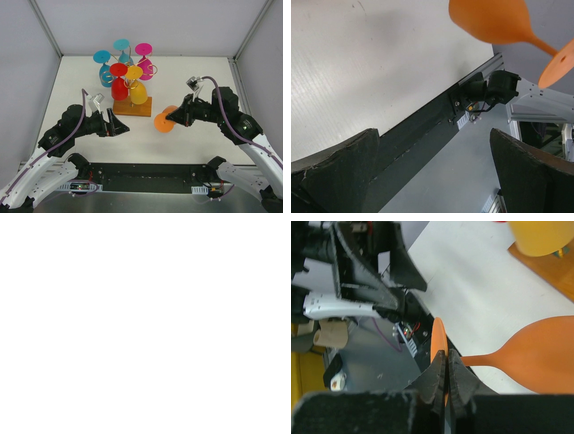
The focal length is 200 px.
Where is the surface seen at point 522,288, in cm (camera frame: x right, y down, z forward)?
(20.5, -9.0, 44.4)

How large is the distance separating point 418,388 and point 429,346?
0.50m

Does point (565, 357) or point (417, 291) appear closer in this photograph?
point (565, 357)

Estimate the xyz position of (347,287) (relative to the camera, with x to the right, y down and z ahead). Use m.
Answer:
(-0.116, -0.055, 0.288)

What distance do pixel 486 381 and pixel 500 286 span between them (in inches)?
8.94

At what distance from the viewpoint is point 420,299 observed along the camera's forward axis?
2.182 ft

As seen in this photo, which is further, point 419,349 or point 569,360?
point 419,349

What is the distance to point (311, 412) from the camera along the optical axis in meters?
0.03

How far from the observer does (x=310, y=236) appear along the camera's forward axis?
31.3 centimetres

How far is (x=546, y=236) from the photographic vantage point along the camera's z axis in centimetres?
23.4

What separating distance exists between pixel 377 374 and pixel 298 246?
48.0 cm

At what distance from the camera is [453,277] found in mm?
590

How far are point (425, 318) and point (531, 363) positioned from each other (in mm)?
490

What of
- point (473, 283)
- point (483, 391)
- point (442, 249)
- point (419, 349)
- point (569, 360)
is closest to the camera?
point (483, 391)

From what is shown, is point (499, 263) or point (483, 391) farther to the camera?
point (499, 263)

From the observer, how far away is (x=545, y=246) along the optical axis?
0.25 meters

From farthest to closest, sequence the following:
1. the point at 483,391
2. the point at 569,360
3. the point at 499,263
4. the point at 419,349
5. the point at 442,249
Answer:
1. the point at 442,249
2. the point at 419,349
3. the point at 499,263
4. the point at 569,360
5. the point at 483,391

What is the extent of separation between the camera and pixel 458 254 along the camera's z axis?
0.60 meters

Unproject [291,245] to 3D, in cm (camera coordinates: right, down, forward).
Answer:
(-20.8, -12.1, 31.7)

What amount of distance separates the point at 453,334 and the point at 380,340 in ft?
1.05

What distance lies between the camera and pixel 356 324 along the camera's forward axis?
893 millimetres

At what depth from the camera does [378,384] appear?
69.2 centimetres

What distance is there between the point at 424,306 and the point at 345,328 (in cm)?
46.5
